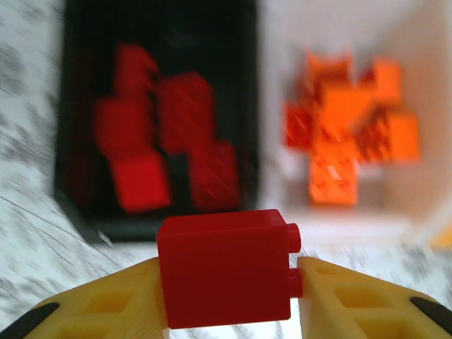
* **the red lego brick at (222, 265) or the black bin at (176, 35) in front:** red lego brick
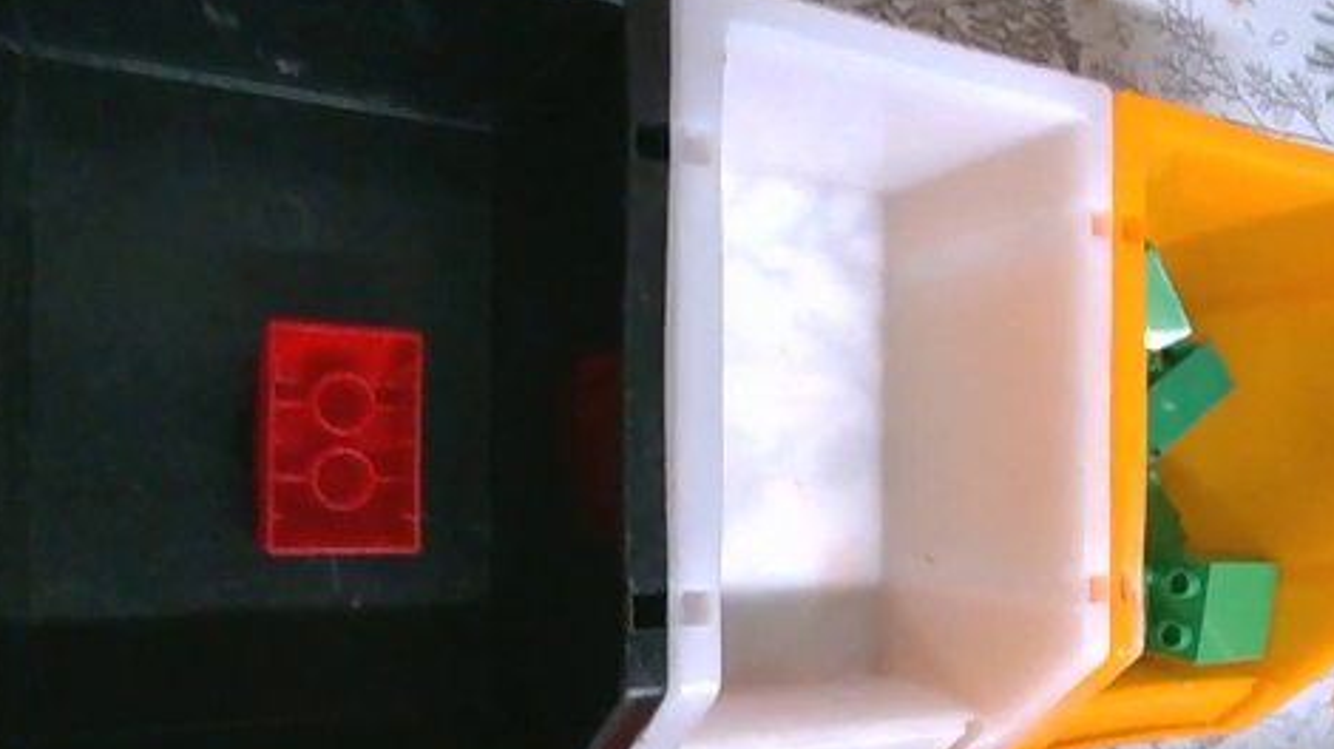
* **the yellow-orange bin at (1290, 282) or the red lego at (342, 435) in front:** red lego
